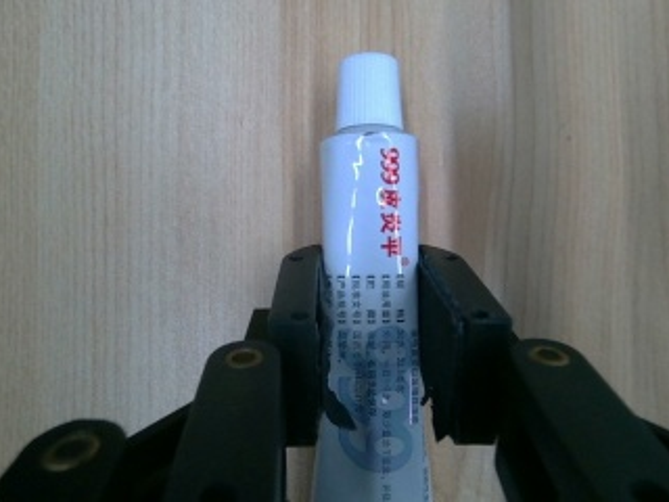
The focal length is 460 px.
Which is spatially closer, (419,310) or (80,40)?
(419,310)

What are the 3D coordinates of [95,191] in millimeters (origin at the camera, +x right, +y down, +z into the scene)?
(-59, -15, 112)

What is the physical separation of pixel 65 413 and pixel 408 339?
0.287 feet

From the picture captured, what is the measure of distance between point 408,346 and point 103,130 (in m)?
0.090

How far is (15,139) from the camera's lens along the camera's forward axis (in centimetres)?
11.2

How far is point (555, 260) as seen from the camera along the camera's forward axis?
0.366 feet

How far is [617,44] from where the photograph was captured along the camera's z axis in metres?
0.113

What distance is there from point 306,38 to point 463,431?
9.6cm

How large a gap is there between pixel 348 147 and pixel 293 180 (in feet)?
0.115

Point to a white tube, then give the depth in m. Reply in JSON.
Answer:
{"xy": [371, 210], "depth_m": 0.080}

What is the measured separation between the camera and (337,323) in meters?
0.083

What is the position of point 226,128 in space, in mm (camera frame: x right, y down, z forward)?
(-27, -30, 112)

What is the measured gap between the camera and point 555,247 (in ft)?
0.367

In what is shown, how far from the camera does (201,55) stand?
0.113m

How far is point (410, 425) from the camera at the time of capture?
0.082 metres

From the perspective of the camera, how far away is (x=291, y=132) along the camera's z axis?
11.3 centimetres

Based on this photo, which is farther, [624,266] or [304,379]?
[624,266]
